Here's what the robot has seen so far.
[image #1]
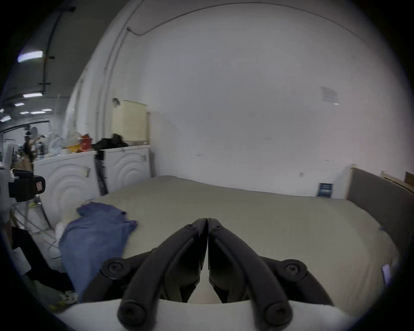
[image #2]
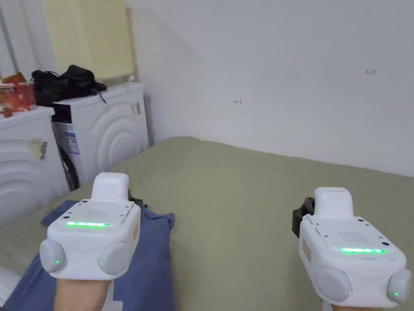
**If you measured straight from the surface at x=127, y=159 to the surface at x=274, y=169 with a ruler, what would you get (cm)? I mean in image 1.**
Roughly 136.0 cm.

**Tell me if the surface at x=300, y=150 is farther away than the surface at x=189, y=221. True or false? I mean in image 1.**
True

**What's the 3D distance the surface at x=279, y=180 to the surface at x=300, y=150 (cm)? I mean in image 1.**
Estimated: 32.7 cm.

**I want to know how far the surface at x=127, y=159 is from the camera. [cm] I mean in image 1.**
Depth: 102.3 cm.

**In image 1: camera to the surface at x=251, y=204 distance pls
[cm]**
Roughly 75.5 cm.

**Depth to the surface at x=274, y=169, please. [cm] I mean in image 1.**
Looks like 96.3 cm.

